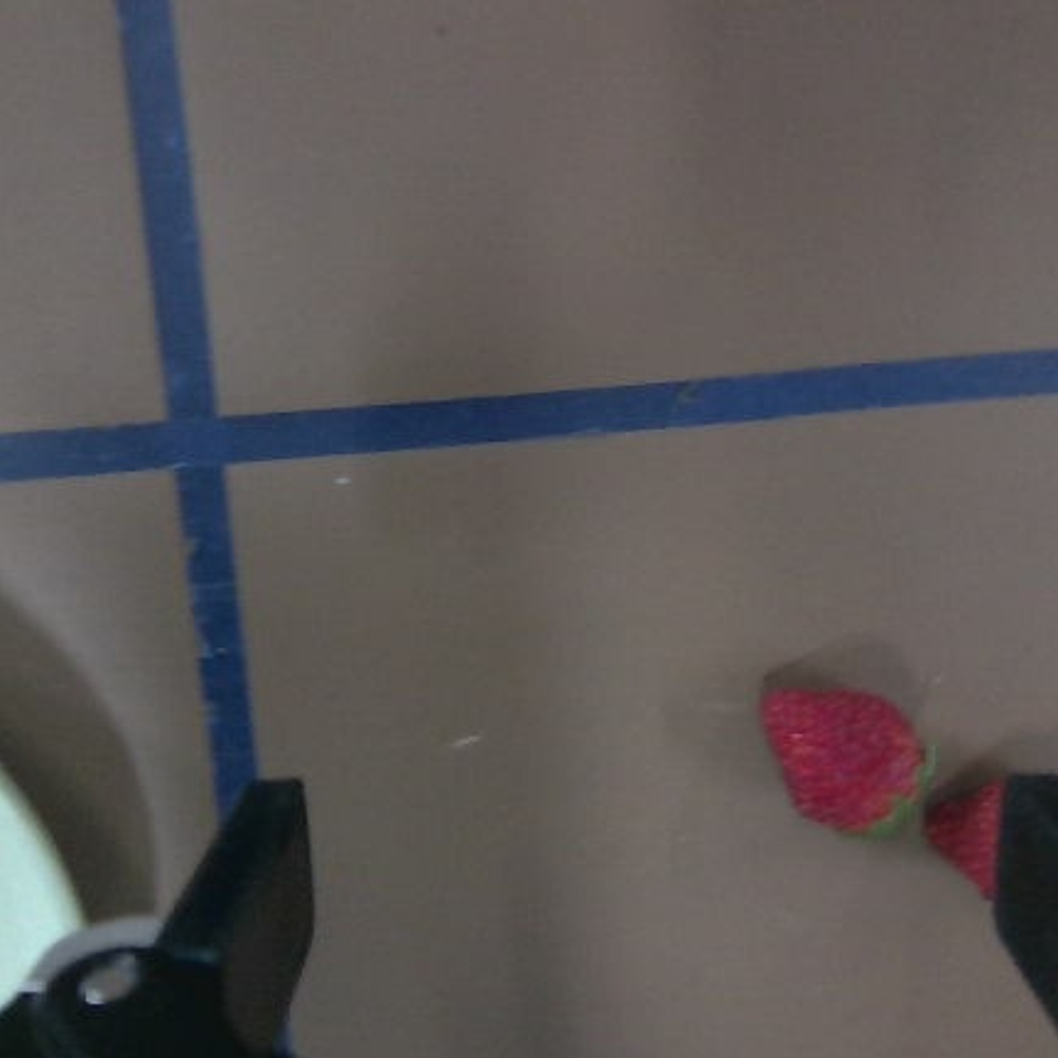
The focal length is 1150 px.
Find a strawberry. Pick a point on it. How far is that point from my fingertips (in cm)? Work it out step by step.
Where the fingertips would meet: pixel (649, 805), depth ≈ 15.9 cm
Strawberry: pixel (855, 764), depth ≈ 24.2 cm
Ahead = object depth − fingertip depth = 24.2 − 15.9 = 8.3 cm
Right of the fingertips ≈ 4.9 cm
Down from the fingertips ≈ 1.2 cm
Total distance = √(ahead² + right² + down²) = √(8.3² + 4.9² + 1.2²) = 9.7 cm
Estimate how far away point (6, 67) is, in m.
0.20
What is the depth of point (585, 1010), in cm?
28.4
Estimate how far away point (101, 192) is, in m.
0.21
